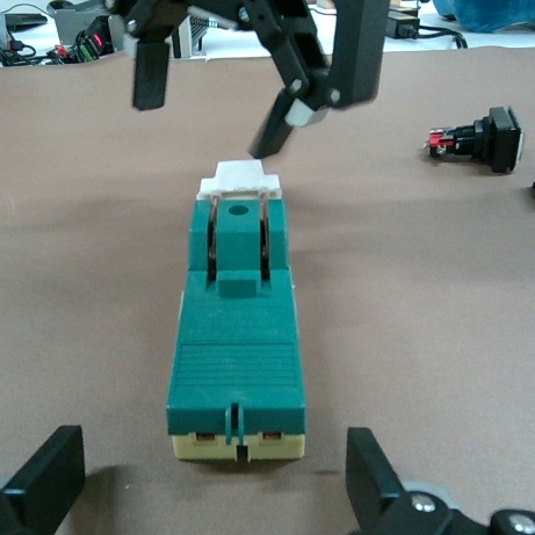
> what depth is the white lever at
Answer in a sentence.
It's 213 mm away.
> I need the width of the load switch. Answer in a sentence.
It measures about 42 mm.
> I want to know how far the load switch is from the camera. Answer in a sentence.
That's 159 mm.
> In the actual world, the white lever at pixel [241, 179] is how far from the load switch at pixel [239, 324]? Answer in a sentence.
I get 84 mm.
